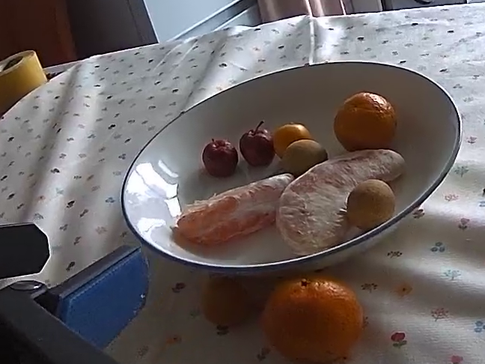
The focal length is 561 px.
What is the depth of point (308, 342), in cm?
21.9
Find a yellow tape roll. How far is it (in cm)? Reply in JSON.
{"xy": [14, 77], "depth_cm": 60.3}
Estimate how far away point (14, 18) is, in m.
1.140
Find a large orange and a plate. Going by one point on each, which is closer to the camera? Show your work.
Large orange: at (313, 318), depth: about 22.0 cm
Plate: at (440, 148), depth: about 30.4 cm
Comparison: 22.0 < 30.4
Answer: large orange
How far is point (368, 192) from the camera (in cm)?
28.5
